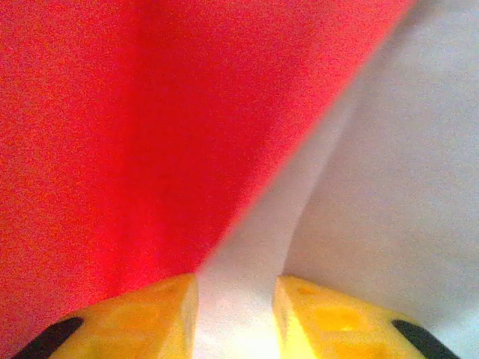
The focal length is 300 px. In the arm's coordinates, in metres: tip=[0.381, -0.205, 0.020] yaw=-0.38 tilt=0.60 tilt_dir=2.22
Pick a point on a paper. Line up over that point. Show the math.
Paper: pixel (135, 134)
Where the gripper would land: (248, 279)
Gap right in the picture ≈ -0.048 m
Gap up in the picture ≈ 0.048 m
Picture right, in the arm's axes = (cos(yaw), sin(yaw)) = (cos(-0.38), sin(-0.38)) = (0.929, -0.371)
Picture up, in the arm's axes = (-sin(yaw), cos(yaw)) = (0.371, 0.929)
Move = gap right · picture right + gap up · picture up = -0.048 · (0.929, -0.371) + 0.048 · (0.371, 0.929) = (-0.027, 0.062) m
New position = tip + move = (0.381, -0.205) + (-0.027, 0.062) = (0.354, -0.143) m
Length of the move = √((-0.027)² + 0.062²) = 0.068 m
Lined up before the move (within 0.02 m)? 0.068 ≥ 0.02, so no
